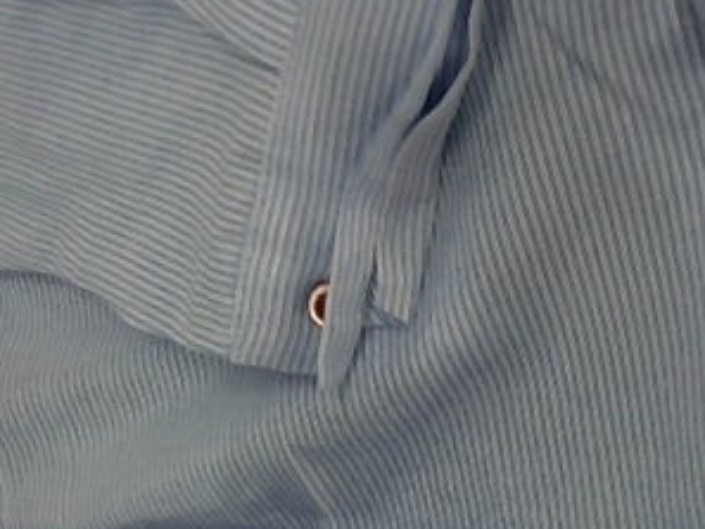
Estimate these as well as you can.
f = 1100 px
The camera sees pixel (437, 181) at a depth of 26 cm.
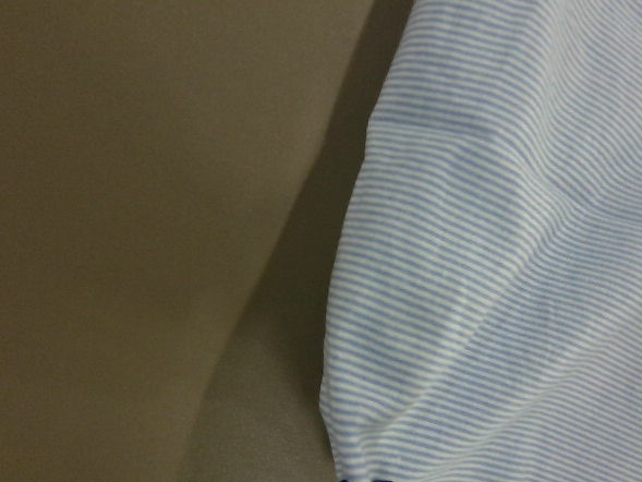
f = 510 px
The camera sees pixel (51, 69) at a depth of 15 cm.
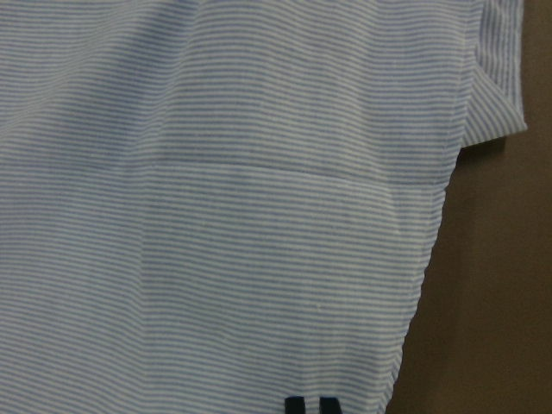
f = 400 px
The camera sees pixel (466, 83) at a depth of 16 cm.
